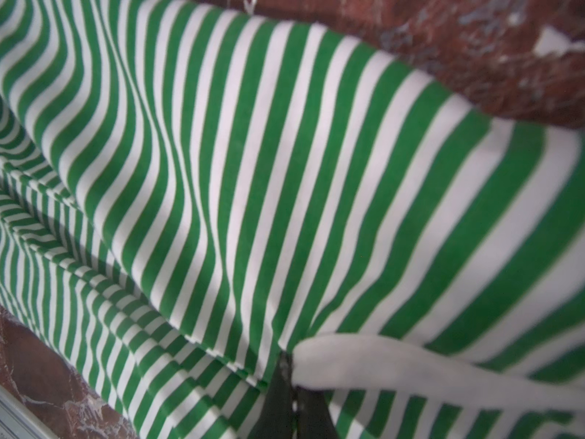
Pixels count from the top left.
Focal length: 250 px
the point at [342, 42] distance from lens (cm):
6.8
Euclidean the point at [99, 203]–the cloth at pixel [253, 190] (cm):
7.1
